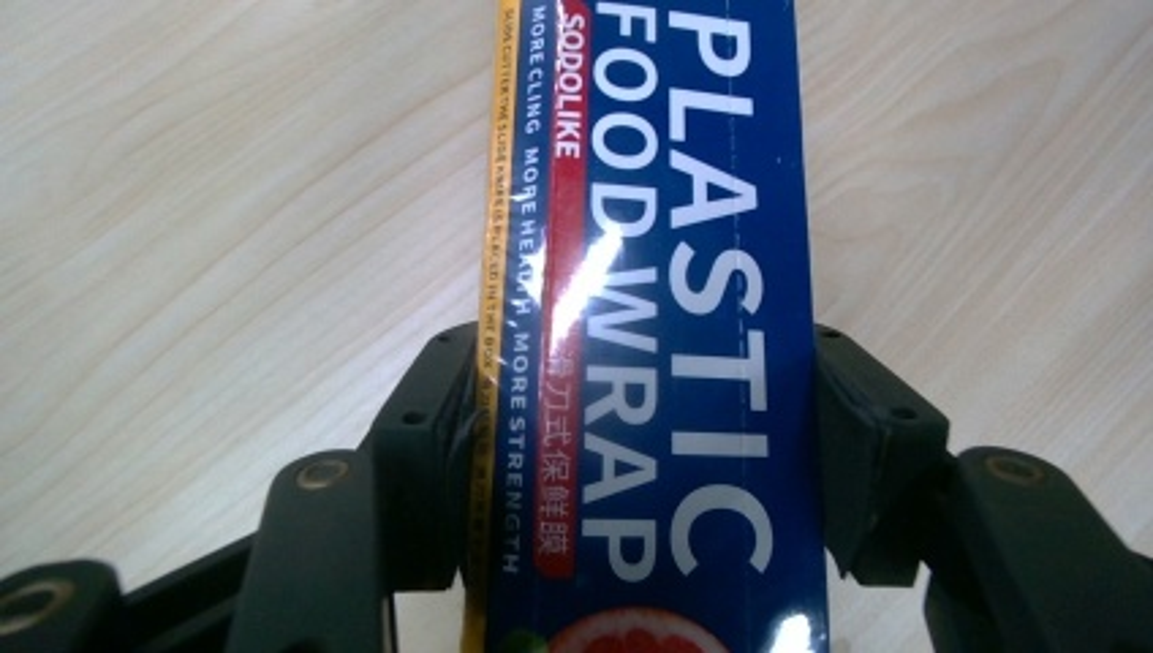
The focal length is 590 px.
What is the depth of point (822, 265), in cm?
19.7
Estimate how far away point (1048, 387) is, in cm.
19.7
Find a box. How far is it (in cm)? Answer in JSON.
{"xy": [645, 550], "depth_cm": 7.7}
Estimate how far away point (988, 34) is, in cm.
21.4
